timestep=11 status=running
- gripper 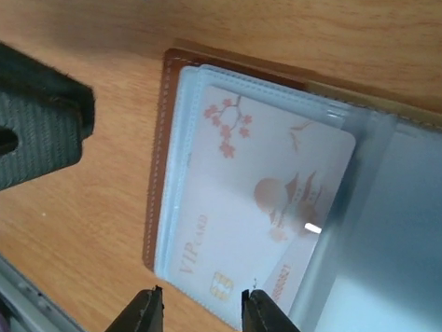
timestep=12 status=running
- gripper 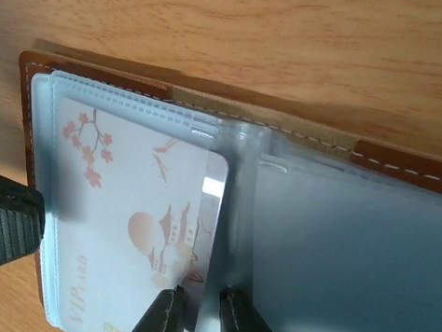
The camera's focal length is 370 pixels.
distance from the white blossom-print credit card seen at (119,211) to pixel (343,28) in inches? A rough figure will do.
3 in.
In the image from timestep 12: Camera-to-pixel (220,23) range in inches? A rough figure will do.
3 in.
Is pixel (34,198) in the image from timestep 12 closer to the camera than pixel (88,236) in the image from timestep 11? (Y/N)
Y.
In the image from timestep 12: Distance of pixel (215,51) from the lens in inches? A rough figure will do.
3 in.
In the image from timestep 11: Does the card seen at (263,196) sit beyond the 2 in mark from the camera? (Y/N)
Y.
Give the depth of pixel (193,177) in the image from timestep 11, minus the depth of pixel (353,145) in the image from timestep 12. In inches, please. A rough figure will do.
3 in.
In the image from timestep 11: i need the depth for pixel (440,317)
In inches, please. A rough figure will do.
4 in.
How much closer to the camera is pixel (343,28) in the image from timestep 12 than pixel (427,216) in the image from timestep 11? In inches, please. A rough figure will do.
1 in.
